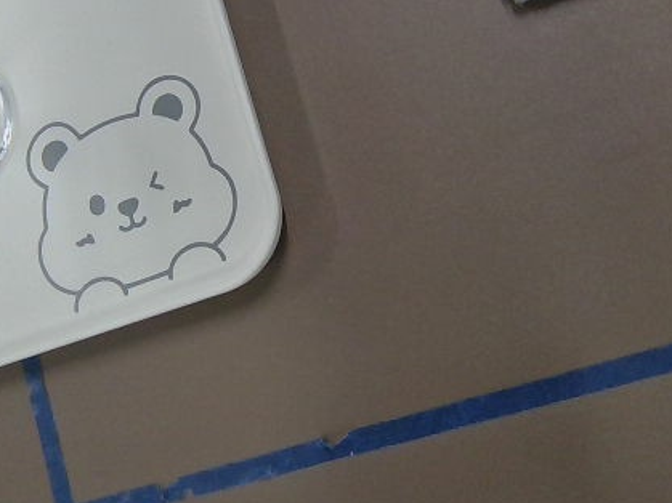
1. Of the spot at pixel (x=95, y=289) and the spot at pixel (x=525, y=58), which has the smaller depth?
spot at pixel (x=525, y=58)
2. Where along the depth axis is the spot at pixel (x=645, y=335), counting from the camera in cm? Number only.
27.7
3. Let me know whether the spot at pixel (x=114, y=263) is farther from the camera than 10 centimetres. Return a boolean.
true
